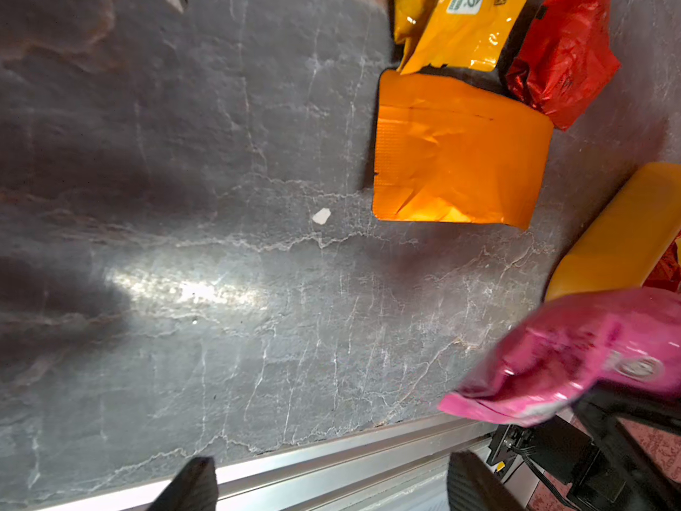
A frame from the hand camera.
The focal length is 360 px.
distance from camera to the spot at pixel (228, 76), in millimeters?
Around 109 mm.

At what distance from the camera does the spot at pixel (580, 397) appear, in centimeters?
Roughly 15.7 cm.

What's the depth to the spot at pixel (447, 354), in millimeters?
I'd estimate 269 mm.

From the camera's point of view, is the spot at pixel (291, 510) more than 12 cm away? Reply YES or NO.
YES

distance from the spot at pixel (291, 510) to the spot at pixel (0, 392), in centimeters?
That's roughly 16.3 cm.

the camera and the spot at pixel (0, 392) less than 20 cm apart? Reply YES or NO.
YES

